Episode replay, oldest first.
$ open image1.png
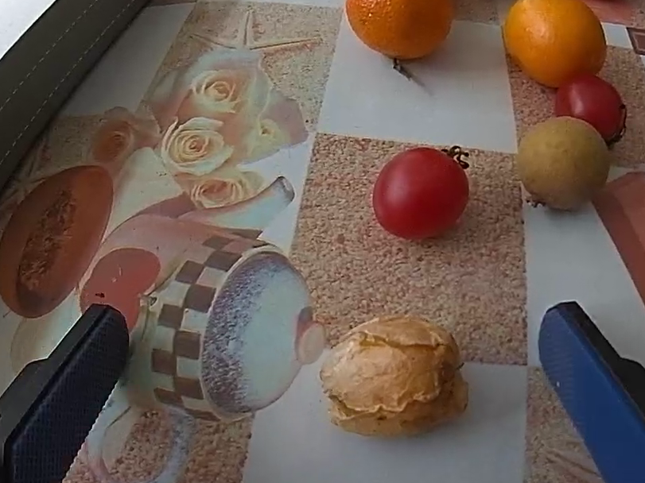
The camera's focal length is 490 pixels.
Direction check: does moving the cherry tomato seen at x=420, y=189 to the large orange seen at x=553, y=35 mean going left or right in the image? Right
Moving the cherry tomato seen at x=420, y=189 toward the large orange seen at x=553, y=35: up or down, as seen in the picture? Up
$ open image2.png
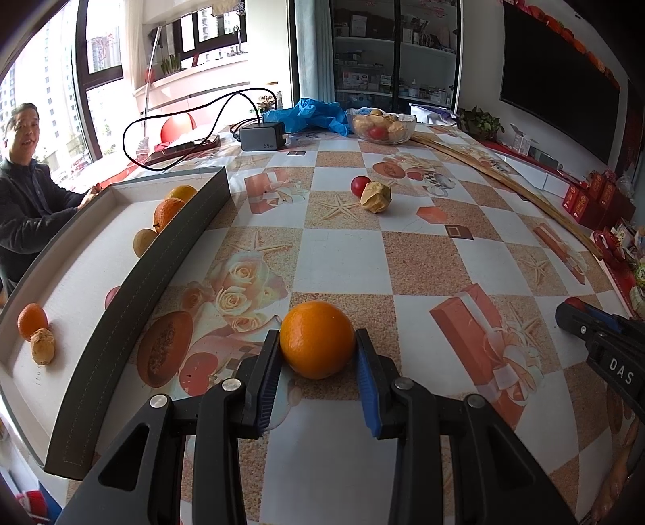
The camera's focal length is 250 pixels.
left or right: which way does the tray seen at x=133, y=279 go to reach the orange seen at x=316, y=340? Right
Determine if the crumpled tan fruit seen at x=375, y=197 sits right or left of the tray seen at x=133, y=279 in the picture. Right
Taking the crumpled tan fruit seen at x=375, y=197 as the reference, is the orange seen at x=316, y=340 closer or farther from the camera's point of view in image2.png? Closer
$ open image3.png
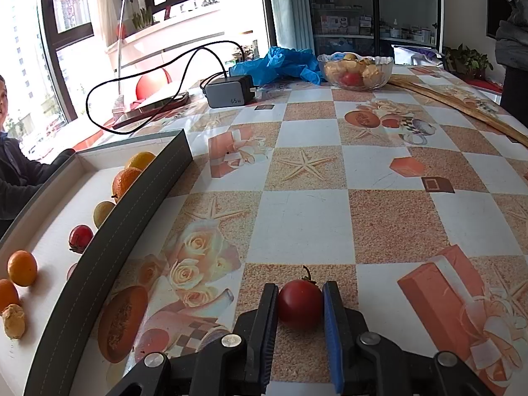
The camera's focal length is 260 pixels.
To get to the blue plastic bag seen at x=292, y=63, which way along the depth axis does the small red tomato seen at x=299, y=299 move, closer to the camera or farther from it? Farther
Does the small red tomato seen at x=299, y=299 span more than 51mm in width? Nope
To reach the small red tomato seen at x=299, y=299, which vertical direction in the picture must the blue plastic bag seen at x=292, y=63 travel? Down
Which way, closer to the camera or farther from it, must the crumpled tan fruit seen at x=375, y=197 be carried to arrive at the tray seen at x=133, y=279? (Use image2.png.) Closer
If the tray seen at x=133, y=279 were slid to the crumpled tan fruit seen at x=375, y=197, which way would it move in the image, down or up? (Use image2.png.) Up
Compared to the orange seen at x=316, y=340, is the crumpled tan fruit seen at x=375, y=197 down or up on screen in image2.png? Up
